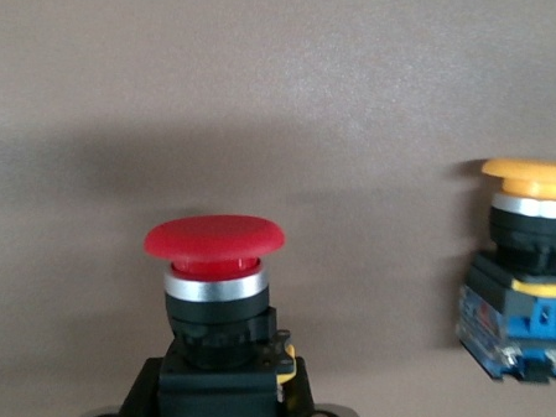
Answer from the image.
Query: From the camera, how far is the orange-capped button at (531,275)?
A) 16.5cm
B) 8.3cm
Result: A)
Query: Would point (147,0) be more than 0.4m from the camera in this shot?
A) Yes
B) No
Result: B)
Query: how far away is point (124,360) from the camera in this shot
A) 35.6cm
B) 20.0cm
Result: B)
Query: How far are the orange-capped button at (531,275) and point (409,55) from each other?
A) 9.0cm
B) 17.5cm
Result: A)
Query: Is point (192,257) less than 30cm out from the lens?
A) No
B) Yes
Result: B)
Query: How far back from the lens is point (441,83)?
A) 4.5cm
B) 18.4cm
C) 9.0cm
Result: B)
